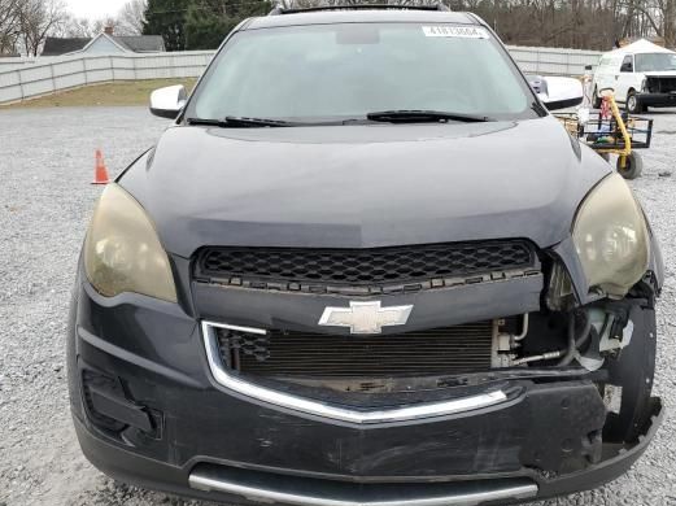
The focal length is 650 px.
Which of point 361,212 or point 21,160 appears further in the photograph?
point 21,160

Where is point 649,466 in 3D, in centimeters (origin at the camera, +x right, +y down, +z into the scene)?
(116, 79, 239)

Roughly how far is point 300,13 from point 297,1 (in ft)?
193

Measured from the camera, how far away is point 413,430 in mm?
1610

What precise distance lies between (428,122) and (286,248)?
1.18m

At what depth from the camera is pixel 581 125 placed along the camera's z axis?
8.16 metres

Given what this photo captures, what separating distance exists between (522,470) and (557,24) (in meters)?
53.9

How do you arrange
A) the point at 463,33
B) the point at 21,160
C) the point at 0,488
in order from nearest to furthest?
the point at 0,488, the point at 463,33, the point at 21,160

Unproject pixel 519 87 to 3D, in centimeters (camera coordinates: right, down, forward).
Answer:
(83, -75, 296)

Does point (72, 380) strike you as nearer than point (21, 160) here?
Yes

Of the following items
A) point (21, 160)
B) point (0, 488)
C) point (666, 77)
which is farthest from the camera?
point (666, 77)

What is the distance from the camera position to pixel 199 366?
1.67 metres

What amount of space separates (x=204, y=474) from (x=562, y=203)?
1.24 metres

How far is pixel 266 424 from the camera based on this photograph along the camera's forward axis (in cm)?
163

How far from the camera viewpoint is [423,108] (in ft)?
9.16

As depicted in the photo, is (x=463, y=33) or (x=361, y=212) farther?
(x=463, y=33)

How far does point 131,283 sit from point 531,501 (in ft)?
4.05

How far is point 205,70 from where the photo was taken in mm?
3252

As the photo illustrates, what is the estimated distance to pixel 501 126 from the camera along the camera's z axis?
2495 millimetres

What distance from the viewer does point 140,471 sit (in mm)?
1766

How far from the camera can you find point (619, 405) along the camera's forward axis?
6.11 feet

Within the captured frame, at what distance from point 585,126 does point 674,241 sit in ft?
12.1

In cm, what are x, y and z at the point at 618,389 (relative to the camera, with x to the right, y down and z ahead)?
(81, 40, 187)
